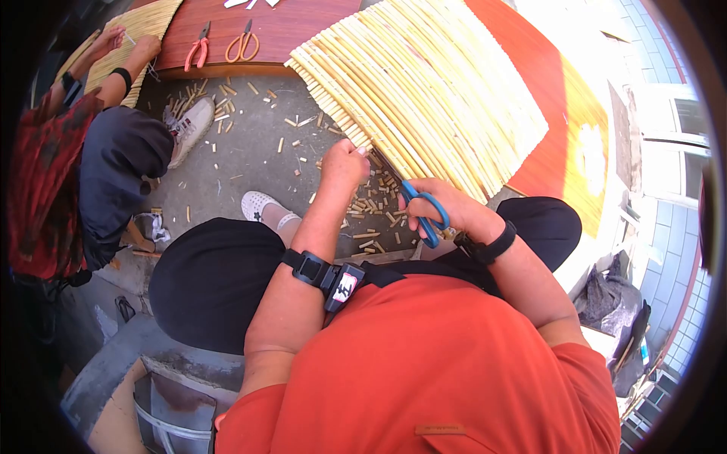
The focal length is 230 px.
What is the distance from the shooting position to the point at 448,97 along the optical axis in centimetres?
35.1

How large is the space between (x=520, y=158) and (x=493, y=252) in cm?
26.3

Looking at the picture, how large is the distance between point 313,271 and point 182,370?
0.561m

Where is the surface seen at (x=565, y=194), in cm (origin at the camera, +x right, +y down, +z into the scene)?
(56.4, -6.1, 46.0)

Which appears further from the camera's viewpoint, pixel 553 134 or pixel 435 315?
pixel 553 134

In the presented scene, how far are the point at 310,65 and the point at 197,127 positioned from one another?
398 mm

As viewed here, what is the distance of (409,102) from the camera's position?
1.135 ft

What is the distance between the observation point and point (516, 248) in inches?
10.00

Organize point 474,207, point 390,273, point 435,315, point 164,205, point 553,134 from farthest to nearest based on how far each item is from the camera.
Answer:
1. point 164,205
2. point 553,134
3. point 390,273
4. point 474,207
5. point 435,315

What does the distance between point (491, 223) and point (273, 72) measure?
0.648 metres

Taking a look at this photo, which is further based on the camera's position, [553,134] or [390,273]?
[553,134]

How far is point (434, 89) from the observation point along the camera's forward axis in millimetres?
345

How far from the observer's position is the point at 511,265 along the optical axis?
0.833 ft

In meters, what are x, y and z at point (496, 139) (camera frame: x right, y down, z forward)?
(0.258, -0.149, 0.377)

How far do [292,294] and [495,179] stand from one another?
39.7 centimetres

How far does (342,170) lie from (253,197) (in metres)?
0.363

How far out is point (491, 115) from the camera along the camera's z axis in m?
0.371

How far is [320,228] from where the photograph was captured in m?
0.285

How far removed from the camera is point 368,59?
0.327m

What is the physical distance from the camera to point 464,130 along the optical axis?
36.4cm

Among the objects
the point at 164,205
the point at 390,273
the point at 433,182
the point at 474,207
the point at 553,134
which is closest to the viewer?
the point at 474,207

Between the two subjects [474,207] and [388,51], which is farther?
[388,51]

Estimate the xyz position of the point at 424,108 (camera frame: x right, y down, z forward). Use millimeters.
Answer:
(104, -183, 352)
